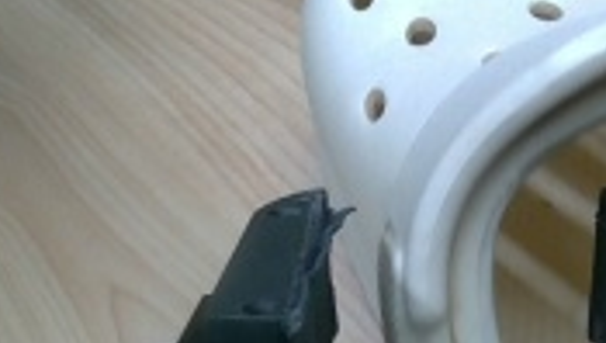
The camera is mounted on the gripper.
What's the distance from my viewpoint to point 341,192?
15.4 cm
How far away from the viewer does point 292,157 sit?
23.9 cm
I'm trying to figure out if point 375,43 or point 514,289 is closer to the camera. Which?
Point 375,43
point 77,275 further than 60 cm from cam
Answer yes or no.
No
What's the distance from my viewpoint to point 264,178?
23.9 cm
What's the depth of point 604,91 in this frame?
8.8 cm
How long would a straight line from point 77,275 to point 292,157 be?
7.5 cm
